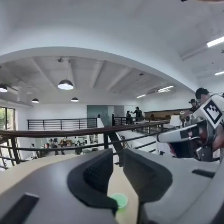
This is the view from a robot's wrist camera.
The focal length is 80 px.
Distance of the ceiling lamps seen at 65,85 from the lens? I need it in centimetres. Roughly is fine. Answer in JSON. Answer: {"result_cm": 233}
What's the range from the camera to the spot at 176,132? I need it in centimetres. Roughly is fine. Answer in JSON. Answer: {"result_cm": 16}
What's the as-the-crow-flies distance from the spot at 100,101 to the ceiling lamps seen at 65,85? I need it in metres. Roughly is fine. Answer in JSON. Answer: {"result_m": 4.88}
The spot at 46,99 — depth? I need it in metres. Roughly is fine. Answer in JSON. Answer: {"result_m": 5.34}
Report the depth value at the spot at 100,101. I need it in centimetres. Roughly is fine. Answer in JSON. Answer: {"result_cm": 719}
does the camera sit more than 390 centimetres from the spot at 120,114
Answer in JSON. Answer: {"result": true}
